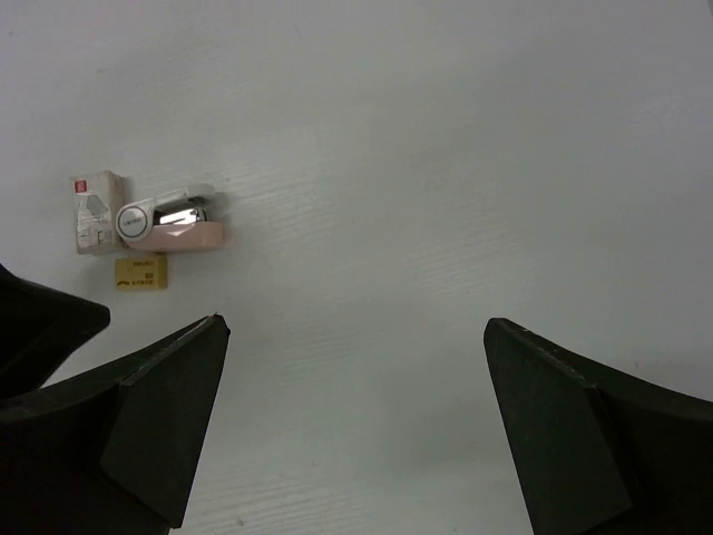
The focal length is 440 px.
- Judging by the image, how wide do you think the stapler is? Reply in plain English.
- I'd say 3.7 cm.
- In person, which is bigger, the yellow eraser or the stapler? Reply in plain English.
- The stapler wins.
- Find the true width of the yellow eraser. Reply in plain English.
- Something like 2.2 cm.
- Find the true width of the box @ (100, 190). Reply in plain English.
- 3.0 cm, roughly.
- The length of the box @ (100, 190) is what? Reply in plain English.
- Roughly 5.6 cm at its longest.
